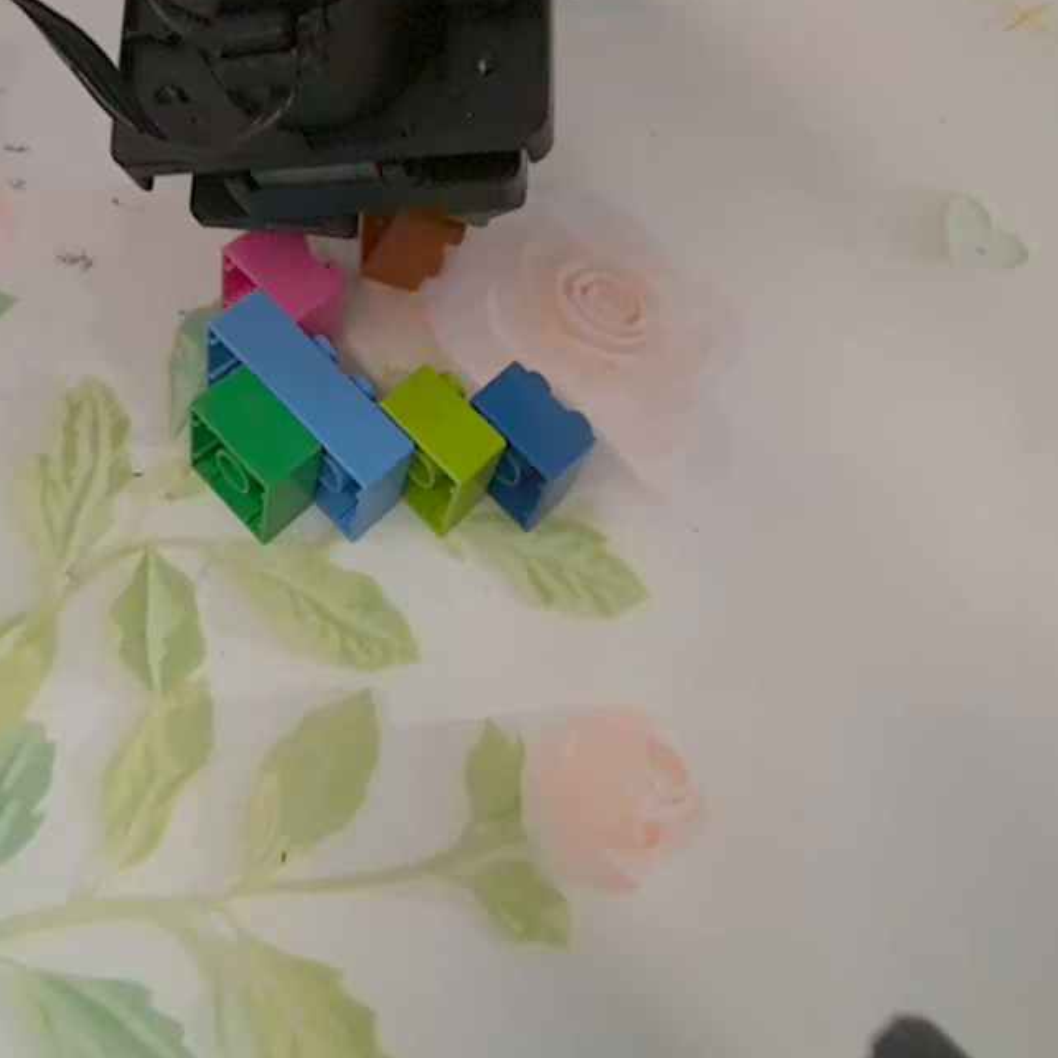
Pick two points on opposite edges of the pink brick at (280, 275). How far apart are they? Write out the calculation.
Actual size ≈ 3.8 cm
Edge pixels: (223, 257), (345, 297)
Size in pixels = √((345 - 223)² + (297 - 257)²) = 128 px
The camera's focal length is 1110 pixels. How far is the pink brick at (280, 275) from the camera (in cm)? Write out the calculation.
Distance = focal length × actual size / size in pixels = 1110 × 3.8 / 128 = 33.0 cm
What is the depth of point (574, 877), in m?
0.288
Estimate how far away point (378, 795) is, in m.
0.289
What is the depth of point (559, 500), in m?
0.337
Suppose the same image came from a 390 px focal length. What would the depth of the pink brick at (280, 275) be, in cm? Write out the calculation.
Distance = focal length × actual size / size in pixels = 390 × 3.8 / 128 = 11.6 cm
